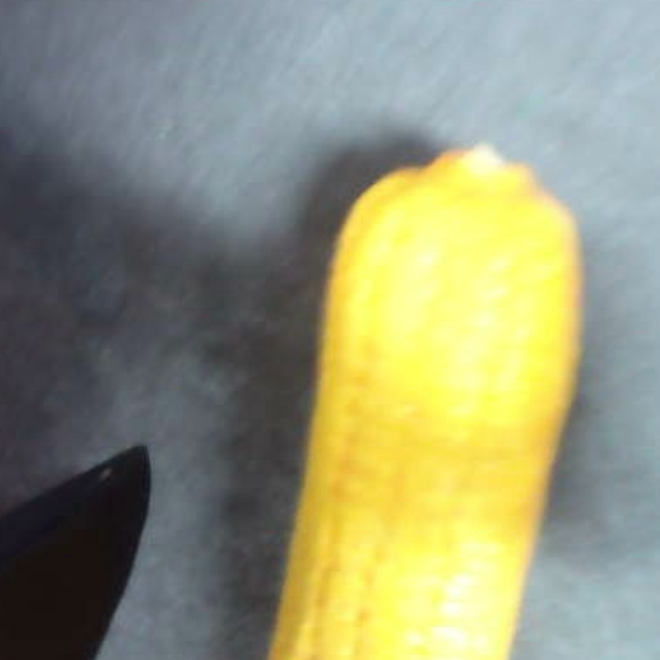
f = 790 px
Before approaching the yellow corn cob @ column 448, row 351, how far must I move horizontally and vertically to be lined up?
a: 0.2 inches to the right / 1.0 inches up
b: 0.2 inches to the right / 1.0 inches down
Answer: a
